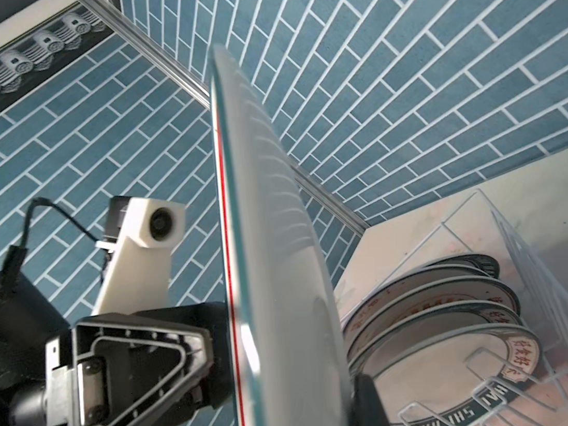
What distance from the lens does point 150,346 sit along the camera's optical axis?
0.211 m

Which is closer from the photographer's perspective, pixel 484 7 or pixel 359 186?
pixel 484 7

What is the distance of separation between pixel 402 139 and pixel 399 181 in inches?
5.28

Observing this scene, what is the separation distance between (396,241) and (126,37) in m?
0.824

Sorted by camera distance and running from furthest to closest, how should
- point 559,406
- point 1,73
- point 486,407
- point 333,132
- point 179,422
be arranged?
point 1,73
point 333,132
point 486,407
point 559,406
point 179,422

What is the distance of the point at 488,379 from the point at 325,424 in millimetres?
311

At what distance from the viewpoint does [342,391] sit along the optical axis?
0.083m

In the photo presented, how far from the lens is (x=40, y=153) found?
2.730 feet

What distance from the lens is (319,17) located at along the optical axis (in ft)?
1.883

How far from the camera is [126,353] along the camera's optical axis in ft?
0.678

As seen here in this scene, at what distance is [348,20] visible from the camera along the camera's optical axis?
0.544 metres

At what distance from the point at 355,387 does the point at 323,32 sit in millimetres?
610

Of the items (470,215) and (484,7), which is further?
(470,215)

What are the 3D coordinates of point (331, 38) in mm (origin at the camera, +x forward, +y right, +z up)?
(594, 87, 287)

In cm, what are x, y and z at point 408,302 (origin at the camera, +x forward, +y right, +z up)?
(29.1, 10.8, -7.1)

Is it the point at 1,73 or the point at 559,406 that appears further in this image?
the point at 1,73

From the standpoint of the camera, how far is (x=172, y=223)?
266mm

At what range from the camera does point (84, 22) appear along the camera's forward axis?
3.025 feet

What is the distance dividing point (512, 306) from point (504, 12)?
1.124ft

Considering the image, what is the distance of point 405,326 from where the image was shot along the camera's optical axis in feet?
0.904

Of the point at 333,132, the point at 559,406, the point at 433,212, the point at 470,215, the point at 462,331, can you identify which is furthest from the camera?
the point at 333,132

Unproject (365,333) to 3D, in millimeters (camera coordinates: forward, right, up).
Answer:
(304, 74, -98)

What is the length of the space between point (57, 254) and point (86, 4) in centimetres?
57.4
